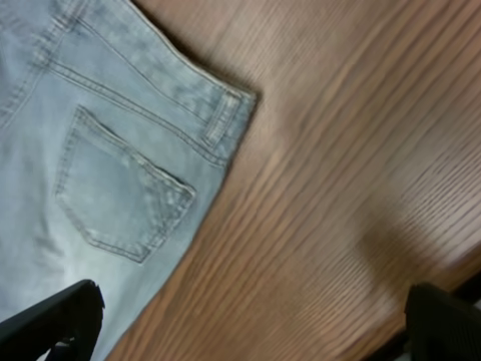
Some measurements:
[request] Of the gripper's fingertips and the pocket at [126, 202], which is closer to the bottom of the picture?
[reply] The gripper's fingertips.
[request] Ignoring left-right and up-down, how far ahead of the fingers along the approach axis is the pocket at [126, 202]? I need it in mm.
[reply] Approx. 211 mm.
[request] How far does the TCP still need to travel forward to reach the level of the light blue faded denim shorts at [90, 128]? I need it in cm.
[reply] Approx. 22 cm.
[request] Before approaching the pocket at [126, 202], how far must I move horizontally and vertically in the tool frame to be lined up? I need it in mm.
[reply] Left by 128 mm and down by 83 mm.
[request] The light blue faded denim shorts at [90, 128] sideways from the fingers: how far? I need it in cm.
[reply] Left by 15 cm.
